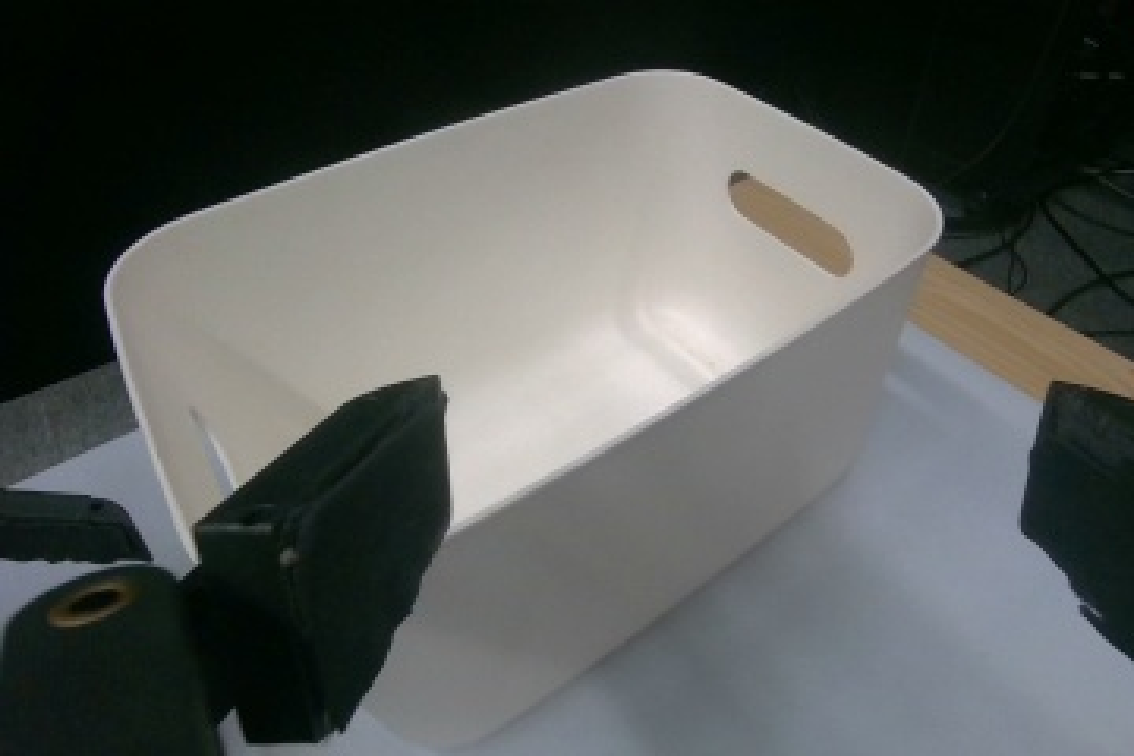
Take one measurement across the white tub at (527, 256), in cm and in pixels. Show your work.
Real span ~ 22.5 cm
Edges: (471, 122), (644, 625)
Apparent span = sqrt((644 - 471)**2 + (625 - 122)**2) = 532 px
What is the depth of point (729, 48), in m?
1.46
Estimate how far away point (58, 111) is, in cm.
91.2
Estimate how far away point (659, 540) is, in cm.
23.3
